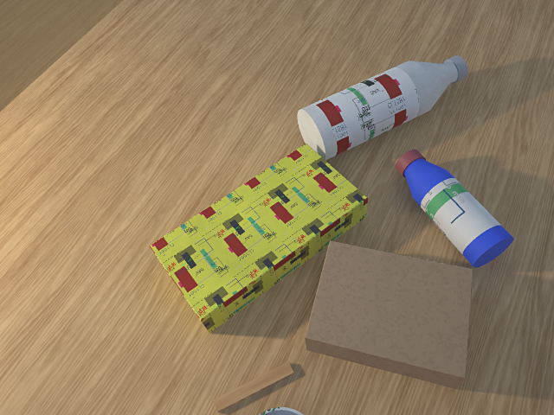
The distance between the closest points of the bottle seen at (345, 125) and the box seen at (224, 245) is 8 mm.
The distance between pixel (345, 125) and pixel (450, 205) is 139 mm.
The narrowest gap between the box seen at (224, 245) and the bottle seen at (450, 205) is 50 mm.
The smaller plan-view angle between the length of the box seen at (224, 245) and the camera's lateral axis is 37 deg.
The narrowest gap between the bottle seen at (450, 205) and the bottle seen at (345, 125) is 47 mm.
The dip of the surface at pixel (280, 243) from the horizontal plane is 0 deg.
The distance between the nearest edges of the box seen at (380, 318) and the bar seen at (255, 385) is 20 mm.
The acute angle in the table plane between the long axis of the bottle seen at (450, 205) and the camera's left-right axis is 63 deg.
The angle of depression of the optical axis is 56 deg.
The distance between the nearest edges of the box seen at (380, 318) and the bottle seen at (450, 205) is 15 mm.
